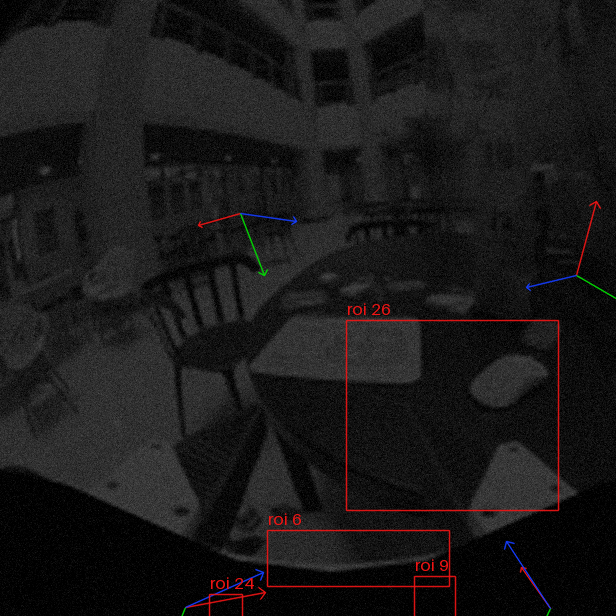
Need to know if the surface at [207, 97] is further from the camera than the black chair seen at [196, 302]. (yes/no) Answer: yes
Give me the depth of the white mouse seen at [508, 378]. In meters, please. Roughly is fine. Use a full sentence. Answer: As far as I can tell, the white mouse seen at [508, 378] is 0.3 metres from the camera.
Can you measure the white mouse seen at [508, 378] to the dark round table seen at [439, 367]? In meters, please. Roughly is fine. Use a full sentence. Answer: The real-world distance between the white mouse seen at [508, 378] and the dark round table seen at [439, 367] is approximately 0.1 metres.
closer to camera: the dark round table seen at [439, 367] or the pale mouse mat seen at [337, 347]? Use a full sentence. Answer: The dark round table seen at [439, 367] and the pale mouse mat seen at [337, 347] differ in depth, and the closer of them is the dark round table.
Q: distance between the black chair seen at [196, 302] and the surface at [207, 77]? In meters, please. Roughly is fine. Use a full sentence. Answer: The segment joining the black chair seen at [196, 302] and the surface at [207, 77] has a length of 4.3 metres.
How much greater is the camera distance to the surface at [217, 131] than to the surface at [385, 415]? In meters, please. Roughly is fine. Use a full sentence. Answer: The surface at [217, 131] is farther from the camera than the surface at [385, 415] by 3.8 metres.
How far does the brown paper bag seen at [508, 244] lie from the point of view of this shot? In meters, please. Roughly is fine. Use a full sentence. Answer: The camera sees the brown paper bag seen at [508, 244] at a depth of 0.4 metres.
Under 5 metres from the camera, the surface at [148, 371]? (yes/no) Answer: yes
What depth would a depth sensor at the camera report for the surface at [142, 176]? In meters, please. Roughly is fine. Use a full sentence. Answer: The surface at [142, 176] is at a depth of 3.1 metres.
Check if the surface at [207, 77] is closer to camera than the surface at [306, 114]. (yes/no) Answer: yes
